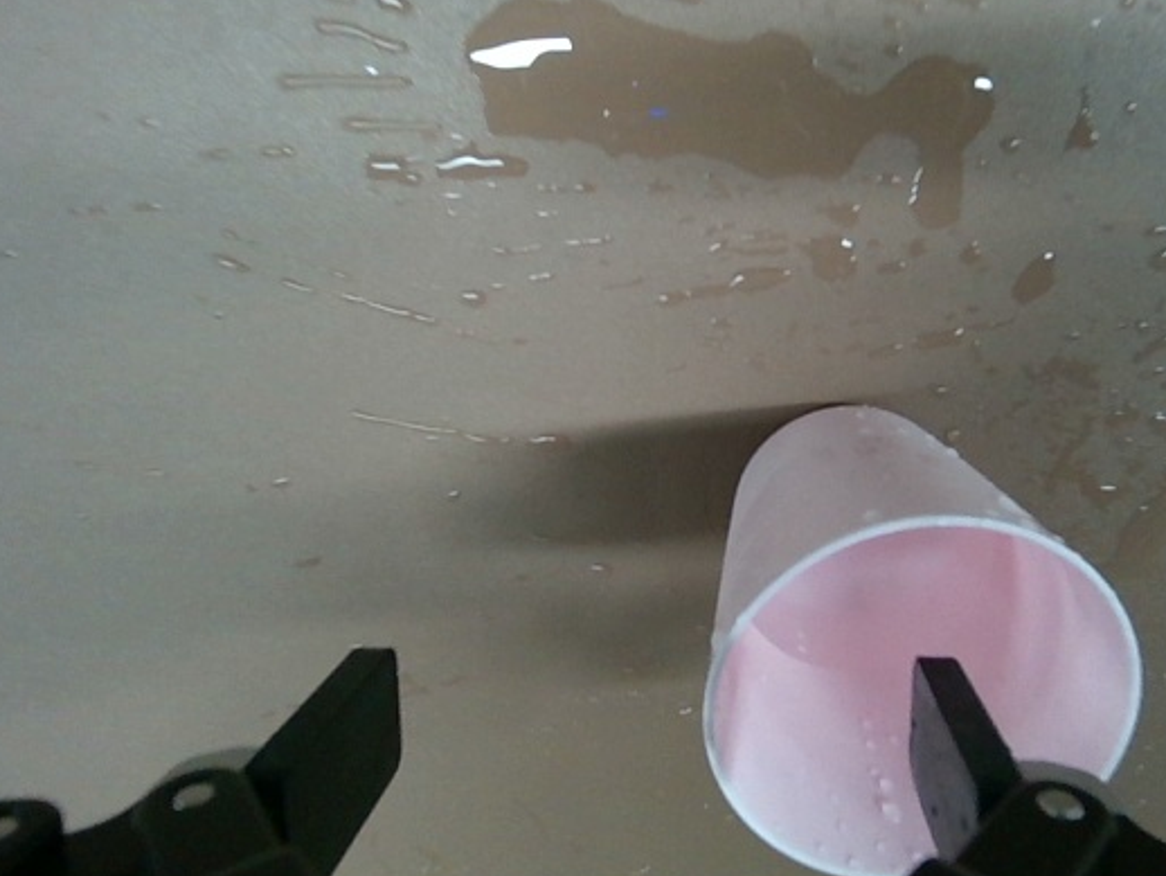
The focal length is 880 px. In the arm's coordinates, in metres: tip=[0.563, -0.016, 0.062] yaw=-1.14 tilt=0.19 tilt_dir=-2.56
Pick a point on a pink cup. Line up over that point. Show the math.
Pink cup: pixel (851, 687)
Going straight down, the gripper lands at: (664, 536)
Offset right in the image ≈ 0.045 m
Offset up in the image ≈ -0.023 m
Image right, in the arm's axes = (cos(yaw), sin(yaw)) = (cos(-1.14), sin(-1.14)) = (0.418, -0.909)
Image up, in the arm's axes = (-sin(yaw), cos(yaw)) = (0.909, 0.418)
Move = offset right × image right + offset up × image up = 0.045 × (0.418, -0.909) + (-0.023) × (0.909, 0.418) = (-0.002, -0.051) m
Target = tip + move = (0.563, -0.016) + (-0.002, -0.051) = (0.561, -0.067) m
Length of the move = √((-0.002)² + (-0.051)²) = 0.051 m
Lined up before the move (within 0.02 m)? 0.051 ≥ 0.02, so no
